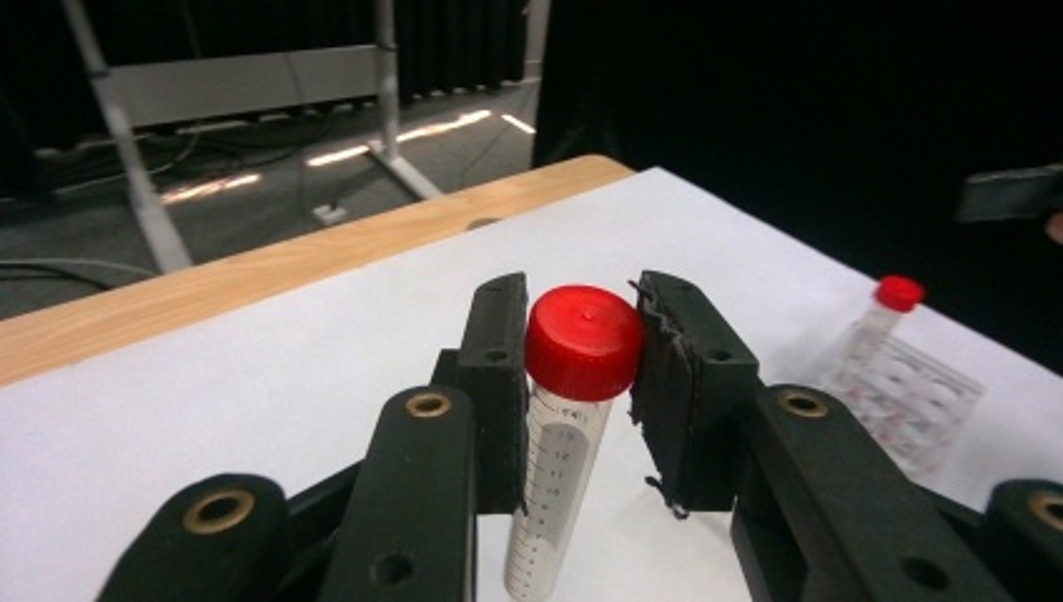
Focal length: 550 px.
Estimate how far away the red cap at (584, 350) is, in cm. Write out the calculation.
Real span ≈ 1.9 cm
Opposite edges: (584, 287), (584, 400)
Span in pixels = 400 − 287 = 113 px
Depth = focal length × real span ÷ span in pixels = 550 × 1.9 ÷ 113 = 9.2 cm
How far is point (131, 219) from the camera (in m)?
1.523
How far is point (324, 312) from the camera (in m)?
0.411
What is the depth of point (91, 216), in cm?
151.5
